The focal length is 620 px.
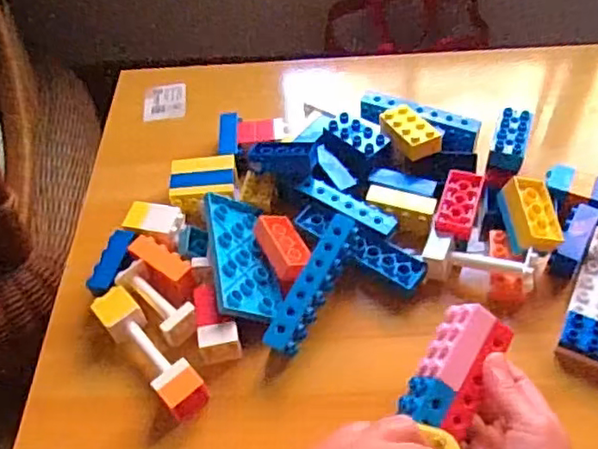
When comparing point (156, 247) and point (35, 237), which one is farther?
point (35, 237)

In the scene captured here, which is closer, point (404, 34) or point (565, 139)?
point (404, 34)

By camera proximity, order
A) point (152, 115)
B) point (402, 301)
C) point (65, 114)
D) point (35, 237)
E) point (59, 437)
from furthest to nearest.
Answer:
point (65, 114) > point (35, 237) > point (152, 115) > point (402, 301) > point (59, 437)

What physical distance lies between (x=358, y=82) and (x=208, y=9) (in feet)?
1.691

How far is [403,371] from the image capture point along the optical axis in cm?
51.1

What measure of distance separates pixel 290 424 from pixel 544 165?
129.7 centimetres

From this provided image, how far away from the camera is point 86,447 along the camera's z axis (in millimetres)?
490

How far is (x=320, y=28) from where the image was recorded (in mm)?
1211

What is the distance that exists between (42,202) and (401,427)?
27.23 inches

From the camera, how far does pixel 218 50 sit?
1.233 metres

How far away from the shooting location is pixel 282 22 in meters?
1.220

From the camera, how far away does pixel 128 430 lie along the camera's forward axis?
19.70 inches

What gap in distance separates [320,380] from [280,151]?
0.227m

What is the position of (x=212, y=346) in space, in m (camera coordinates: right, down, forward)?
(-0.071, 0.100, 0.512)

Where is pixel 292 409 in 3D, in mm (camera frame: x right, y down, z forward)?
(-5, 151, 506)

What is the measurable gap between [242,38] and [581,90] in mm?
801

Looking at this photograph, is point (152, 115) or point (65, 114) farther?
point (65, 114)

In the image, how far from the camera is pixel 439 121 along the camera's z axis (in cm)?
64.2

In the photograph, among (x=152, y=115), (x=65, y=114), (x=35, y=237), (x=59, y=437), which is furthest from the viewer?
(x=65, y=114)

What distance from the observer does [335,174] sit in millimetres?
607

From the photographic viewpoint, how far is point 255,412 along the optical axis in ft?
1.658

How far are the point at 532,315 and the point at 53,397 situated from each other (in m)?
0.408

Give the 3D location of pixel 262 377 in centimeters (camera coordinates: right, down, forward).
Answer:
(-3.1, 12.8, 52.2)
